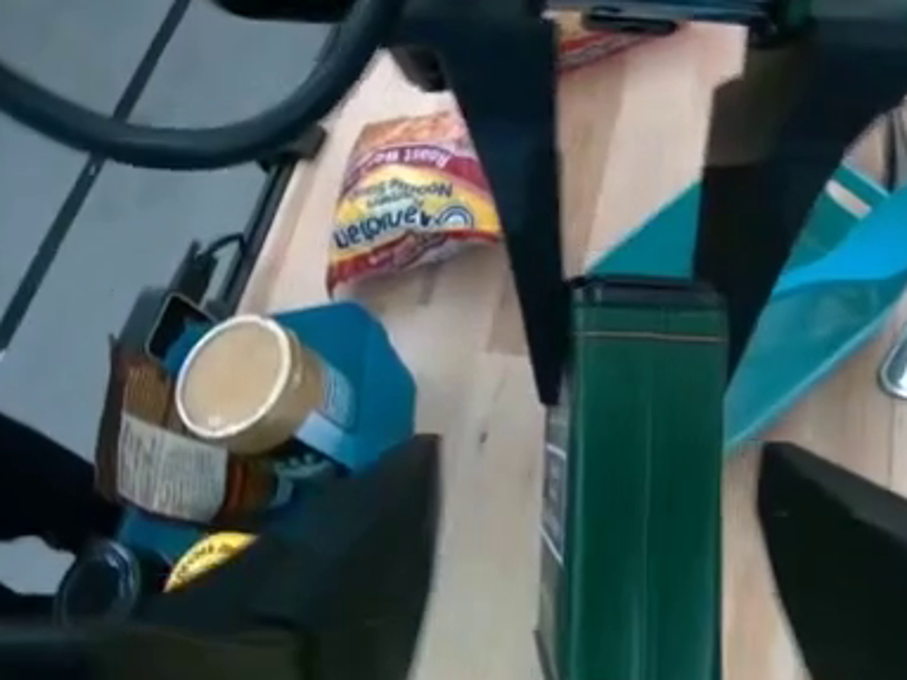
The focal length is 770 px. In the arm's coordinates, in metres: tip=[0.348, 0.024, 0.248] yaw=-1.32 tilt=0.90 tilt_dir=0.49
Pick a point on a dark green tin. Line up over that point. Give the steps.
Dark green tin: at (628, 631)
Going straight down, the gripper lands at: (643, 528)
Error right in the picture ≈ -0.004 m
Error up in the picture ≈ -0.016 m
Picture right, in the arm's axes = (cos(yaw), sin(yaw)) = (cos(-1.32), sin(-1.32)) = (0.248, -0.969)
Picture up, in the arm's axes = (-sin(yaw), cos(yaw)) = (0.969, 0.248)
Move = error right · picture right + error up · picture up = -0.004 · (0.248, -0.969) + (-0.016) · (0.969, 0.248) = (-0.016, 0.000) m
Goal = tip + move = (0.348, 0.024) + (-0.016, 0.000) = (0.332, 0.024) m
Distance to move = √((-0.016)² + 0.000²) = 0.016 m
Lined up already (within 0.02 m)? 0.016 < 0.02, so yes
